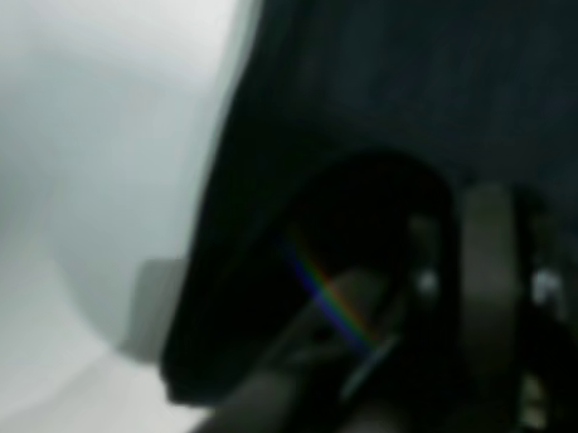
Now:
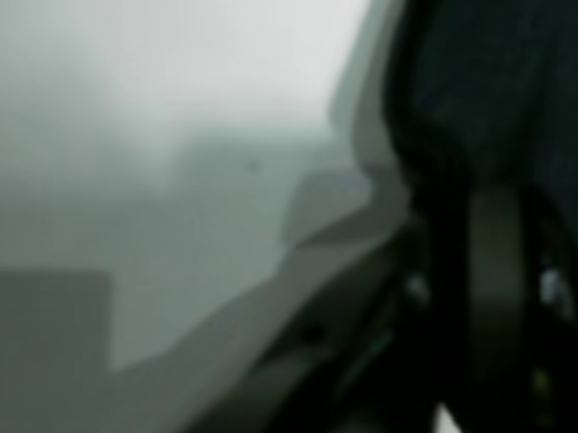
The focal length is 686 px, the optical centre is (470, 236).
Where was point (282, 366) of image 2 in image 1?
on the gripper
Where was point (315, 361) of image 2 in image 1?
on the gripper
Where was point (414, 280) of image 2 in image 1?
on the gripper
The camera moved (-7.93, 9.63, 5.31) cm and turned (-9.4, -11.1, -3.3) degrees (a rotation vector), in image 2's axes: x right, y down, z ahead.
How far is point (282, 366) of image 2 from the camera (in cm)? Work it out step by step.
In image 1: it moves with the camera, so can't triangulate
Depth ≈ 7.8 cm
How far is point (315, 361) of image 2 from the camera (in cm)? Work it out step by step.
In image 1: it moves with the camera, so can't triangulate
Depth ≈ 7.8 cm
